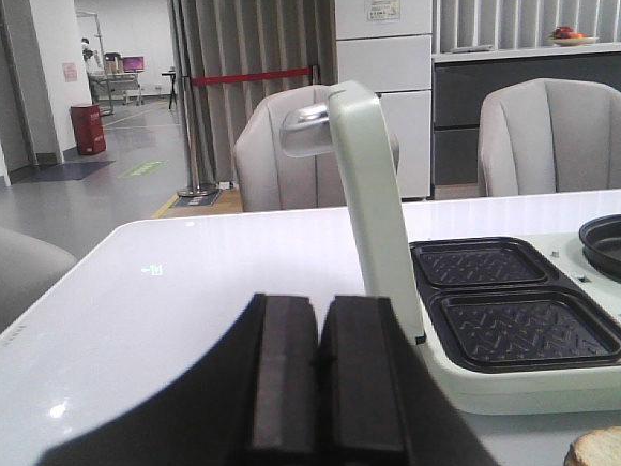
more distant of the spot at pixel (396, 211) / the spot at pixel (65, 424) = The spot at pixel (65, 424).
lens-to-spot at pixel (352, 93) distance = 0.32 m.
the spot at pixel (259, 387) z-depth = 0.09 m.
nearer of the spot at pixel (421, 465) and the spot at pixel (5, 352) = The spot at pixel (421, 465).
